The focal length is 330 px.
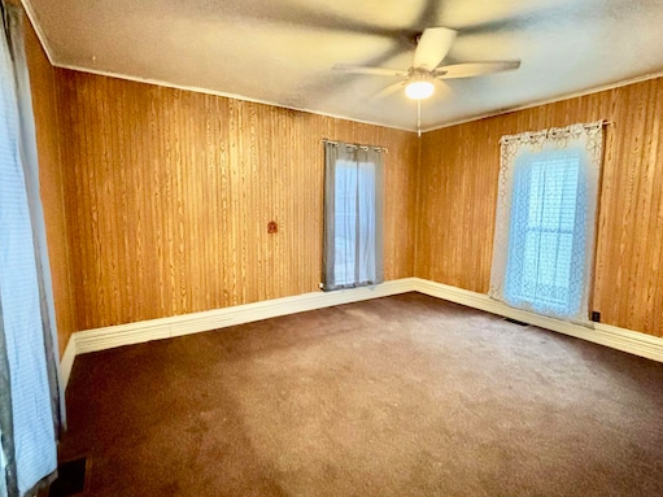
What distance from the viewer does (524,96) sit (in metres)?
3.32

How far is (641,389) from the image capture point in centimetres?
231

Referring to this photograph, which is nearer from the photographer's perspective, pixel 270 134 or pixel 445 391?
pixel 445 391

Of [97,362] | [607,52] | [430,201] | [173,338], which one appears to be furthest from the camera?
[430,201]

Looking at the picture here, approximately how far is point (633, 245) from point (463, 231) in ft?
5.73

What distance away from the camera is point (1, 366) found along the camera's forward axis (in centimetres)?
110

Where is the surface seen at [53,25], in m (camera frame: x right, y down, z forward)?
(-1.75, -1.41, 2.12)

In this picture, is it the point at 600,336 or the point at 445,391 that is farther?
the point at 600,336

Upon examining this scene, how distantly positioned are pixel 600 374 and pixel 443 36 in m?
2.71

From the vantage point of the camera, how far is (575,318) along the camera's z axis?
322cm

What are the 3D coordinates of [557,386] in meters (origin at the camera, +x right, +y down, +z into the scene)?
(1.65, 1.00, 2.38)

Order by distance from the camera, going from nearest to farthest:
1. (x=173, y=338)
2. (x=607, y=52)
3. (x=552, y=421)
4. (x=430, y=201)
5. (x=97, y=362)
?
(x=552, y=421)
(x=607, y=52)
(x=97, y=362)
(x=173, y=338)
(x=430, y=201)

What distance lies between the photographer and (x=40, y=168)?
2086mm

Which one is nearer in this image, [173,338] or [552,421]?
[552,421]

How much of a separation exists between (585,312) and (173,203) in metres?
4.14

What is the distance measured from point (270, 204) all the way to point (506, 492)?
3187 mm

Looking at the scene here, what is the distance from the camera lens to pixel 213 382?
2470 mm

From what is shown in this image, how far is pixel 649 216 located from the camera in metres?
2.81

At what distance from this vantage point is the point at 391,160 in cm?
467

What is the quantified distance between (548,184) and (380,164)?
1983 millimetres

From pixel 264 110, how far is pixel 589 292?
382cm

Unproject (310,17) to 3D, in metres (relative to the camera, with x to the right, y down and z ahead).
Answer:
(-0.12, -1.40, 1.98)

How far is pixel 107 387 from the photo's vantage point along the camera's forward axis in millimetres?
2392
